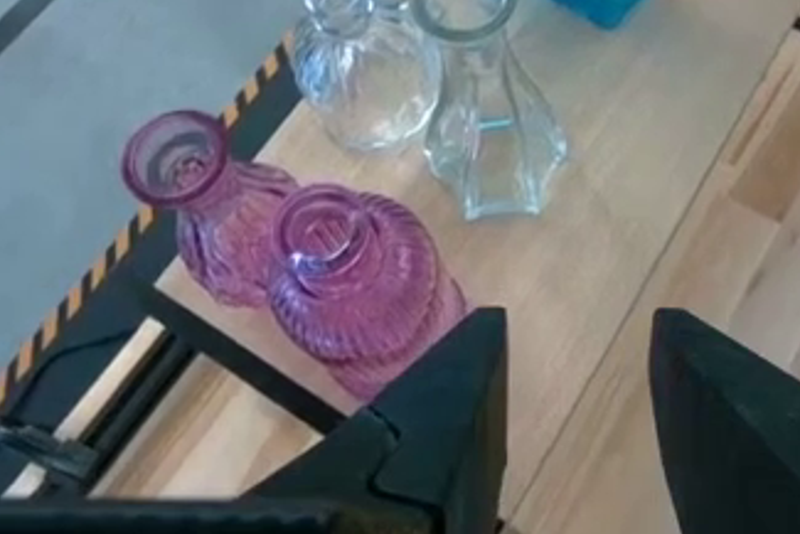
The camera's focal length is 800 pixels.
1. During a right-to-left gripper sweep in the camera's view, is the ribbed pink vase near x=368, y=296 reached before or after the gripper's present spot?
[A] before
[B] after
B
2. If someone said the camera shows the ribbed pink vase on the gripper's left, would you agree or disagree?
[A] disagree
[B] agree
B
